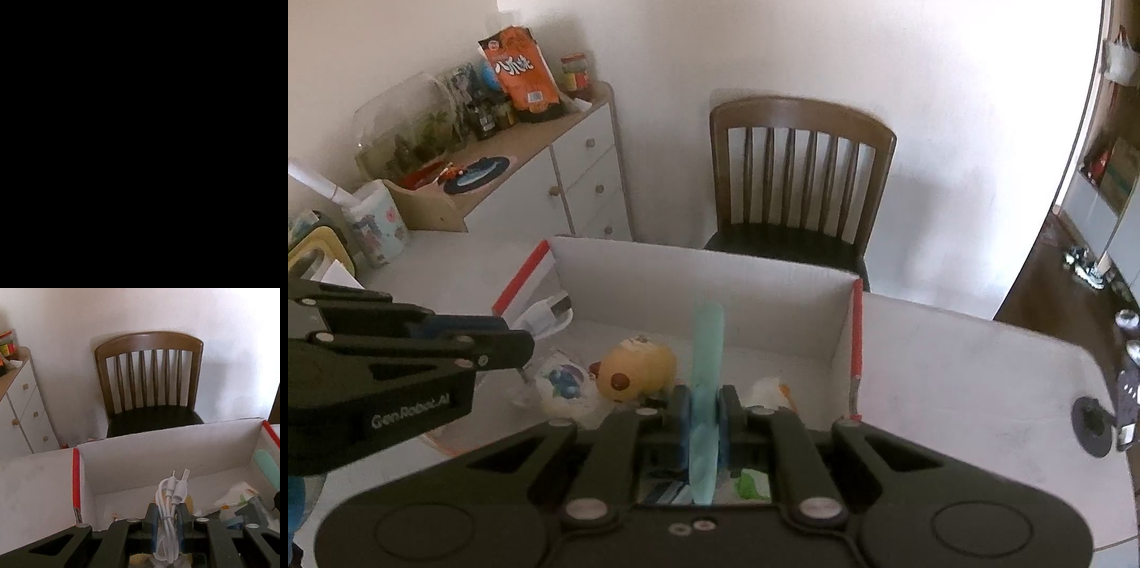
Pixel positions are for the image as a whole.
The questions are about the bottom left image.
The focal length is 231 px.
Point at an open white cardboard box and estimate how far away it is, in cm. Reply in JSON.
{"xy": [157, 461], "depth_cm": 33.2}
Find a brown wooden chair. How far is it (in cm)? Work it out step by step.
Pixel: (149, 381)
Edge pixels: (100, 388), (199, 374)
Apparent size = √((199 - 100)² + (388 - 374)²) = 100 px
True size ≈ 43.6 cm
Depth = focal length · true size / apparent size = 231 · 43.6 / 100 = 100.7 cm
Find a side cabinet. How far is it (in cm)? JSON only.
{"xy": [22, 405], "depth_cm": 70.6}
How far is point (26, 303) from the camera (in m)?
0.634
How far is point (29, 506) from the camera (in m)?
0.333
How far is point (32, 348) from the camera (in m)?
0.778
